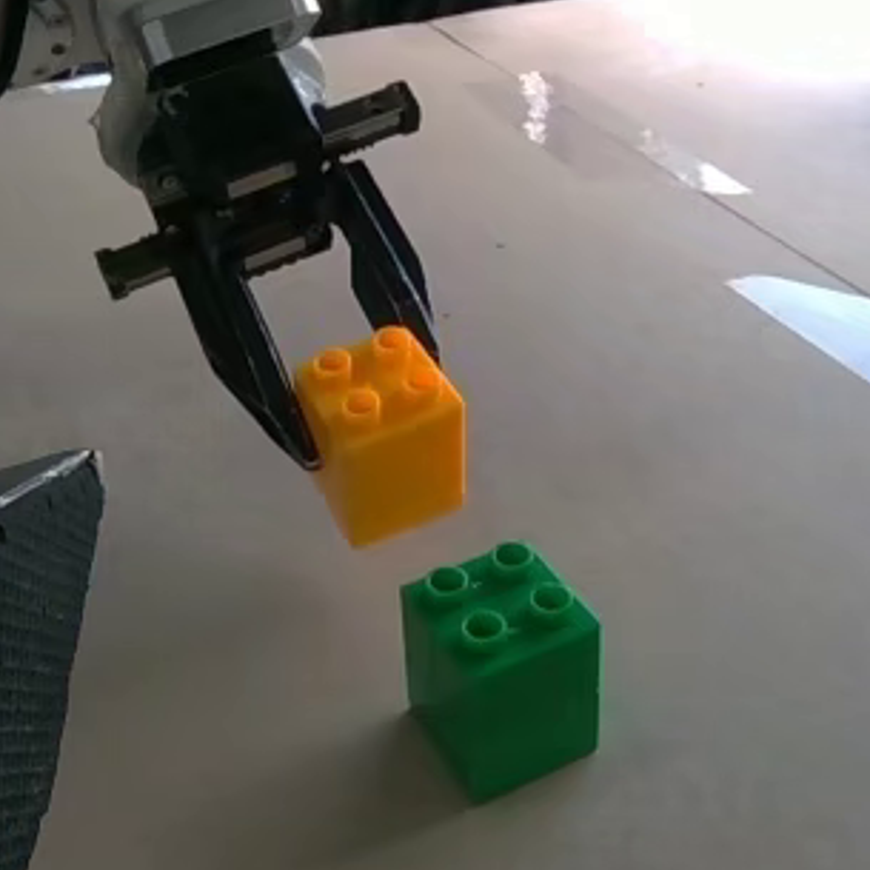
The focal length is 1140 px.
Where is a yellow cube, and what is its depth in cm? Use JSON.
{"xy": [383, 432], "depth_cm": 26.5}
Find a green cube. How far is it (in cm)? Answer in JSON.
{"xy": [500, 660], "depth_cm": 21.9}
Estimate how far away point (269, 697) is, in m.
0.264
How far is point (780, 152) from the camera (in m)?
0.530
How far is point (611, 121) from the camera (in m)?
0.583
